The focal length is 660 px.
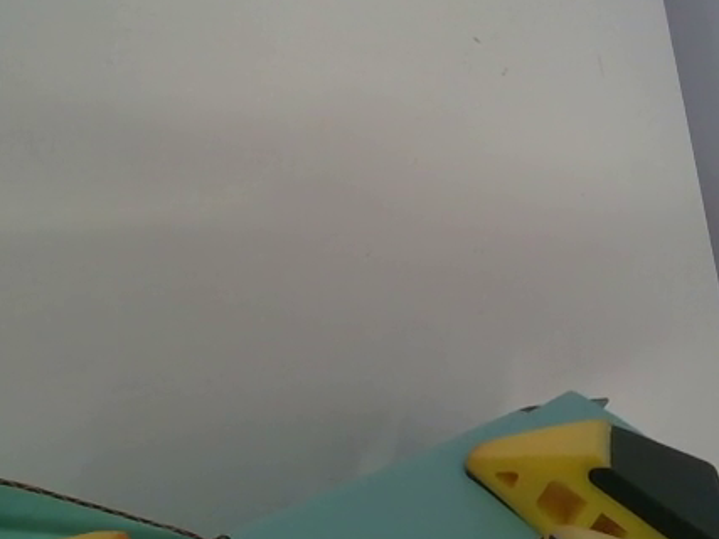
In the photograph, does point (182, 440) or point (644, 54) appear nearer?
point (182, 440)

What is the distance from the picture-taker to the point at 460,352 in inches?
13.30

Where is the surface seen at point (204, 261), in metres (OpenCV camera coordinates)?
(-0.058, -0.003, 0.244)

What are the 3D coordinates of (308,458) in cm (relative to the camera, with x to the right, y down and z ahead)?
(-2.0, 7.6, 26.1)

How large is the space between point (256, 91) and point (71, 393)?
0.465 feet

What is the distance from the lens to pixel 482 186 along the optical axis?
1.230 feet

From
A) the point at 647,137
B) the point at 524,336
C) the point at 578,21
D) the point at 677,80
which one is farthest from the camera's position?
the point at 677,80

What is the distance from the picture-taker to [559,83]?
457 mm

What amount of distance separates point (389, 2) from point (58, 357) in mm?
243

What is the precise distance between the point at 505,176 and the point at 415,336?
0.129m

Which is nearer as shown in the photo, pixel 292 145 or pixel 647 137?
pixel 292 145

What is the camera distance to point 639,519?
16.4 centimetres

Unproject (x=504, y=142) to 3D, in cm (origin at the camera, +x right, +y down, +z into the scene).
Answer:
(8.5, -7.4, 39.8)

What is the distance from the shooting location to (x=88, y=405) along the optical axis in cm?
20.4

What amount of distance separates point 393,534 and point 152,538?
0.102 m

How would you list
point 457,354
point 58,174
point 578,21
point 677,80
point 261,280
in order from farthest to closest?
point 677,80
point 578,21
point 457,354
point 261,280
point 58,174

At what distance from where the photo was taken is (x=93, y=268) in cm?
21.4

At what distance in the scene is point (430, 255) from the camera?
0.335m

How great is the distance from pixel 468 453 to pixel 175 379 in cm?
10.4

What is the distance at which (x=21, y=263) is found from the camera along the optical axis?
198mm

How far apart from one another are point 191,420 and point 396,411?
0.105m

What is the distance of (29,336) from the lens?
0.196 meters
